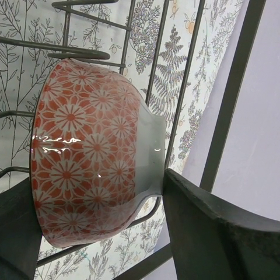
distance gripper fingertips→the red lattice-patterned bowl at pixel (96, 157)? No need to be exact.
5 cm
